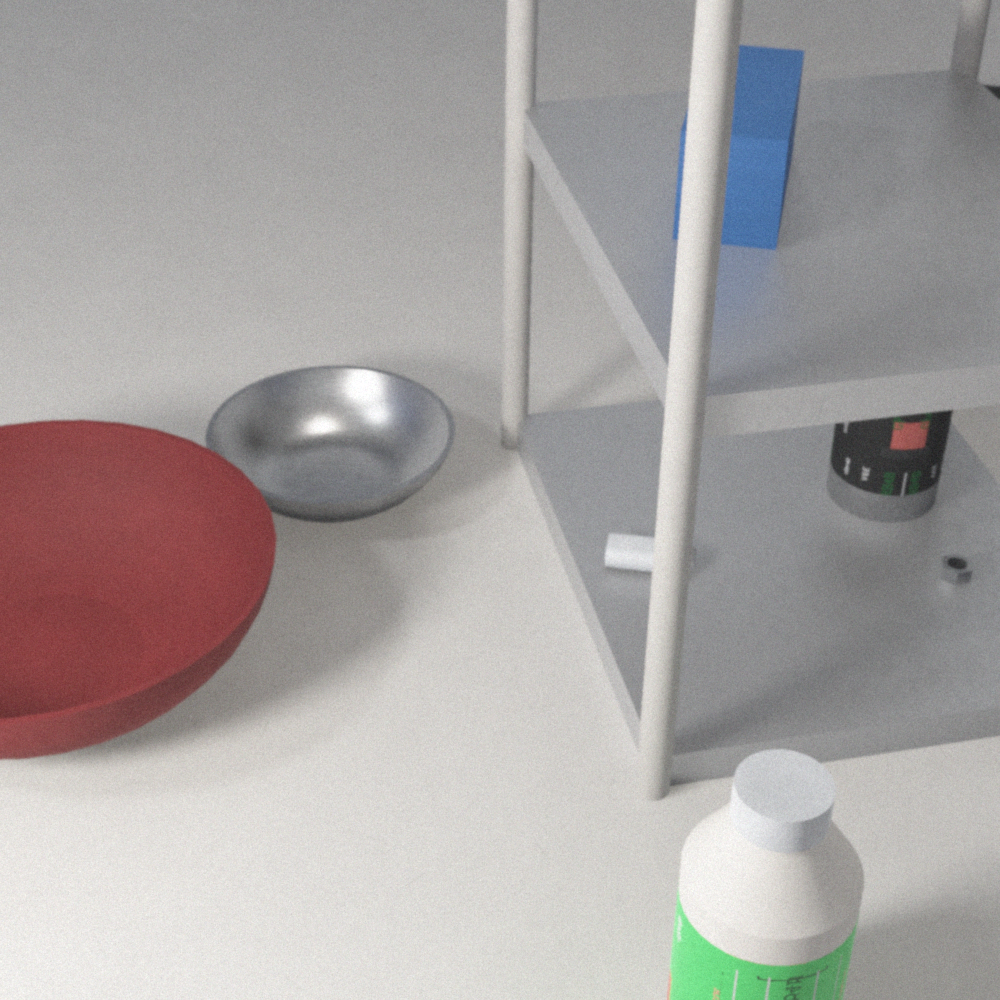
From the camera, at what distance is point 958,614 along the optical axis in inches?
29.50

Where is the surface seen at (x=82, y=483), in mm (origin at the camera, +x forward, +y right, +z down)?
(794, -187, -7)

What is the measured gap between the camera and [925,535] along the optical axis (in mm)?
794

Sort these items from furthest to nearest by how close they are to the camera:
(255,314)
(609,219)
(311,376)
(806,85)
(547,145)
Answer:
1. (255,314)
2. (311,376)
3. (806,85)
4. (547,145)
5. (609,219)

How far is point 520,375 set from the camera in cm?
84.9

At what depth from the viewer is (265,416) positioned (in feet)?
2.835

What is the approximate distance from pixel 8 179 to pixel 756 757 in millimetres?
747

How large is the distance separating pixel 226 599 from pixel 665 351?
0.783 ft

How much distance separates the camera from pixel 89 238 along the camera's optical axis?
3.443ft

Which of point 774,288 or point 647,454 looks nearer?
point 774,288

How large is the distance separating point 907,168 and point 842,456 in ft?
0.449

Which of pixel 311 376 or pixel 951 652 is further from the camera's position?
pixel 311 376

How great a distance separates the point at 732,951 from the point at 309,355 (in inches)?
19.45

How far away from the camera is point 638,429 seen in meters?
0.861

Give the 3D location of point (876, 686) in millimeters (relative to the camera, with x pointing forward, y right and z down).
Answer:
(712, 151, 75)

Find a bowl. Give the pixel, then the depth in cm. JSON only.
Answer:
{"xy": [334, 440], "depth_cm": 87.1}

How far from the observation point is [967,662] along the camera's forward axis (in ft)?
2.376

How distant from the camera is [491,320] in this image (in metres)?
0.977
